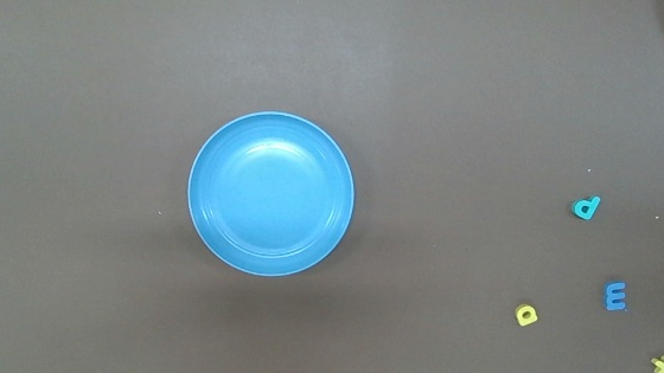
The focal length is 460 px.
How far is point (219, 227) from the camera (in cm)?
56.1
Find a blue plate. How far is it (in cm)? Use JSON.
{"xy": [270, 182], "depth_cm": 56.0}
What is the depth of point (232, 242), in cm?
56.5
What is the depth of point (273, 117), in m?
0.536
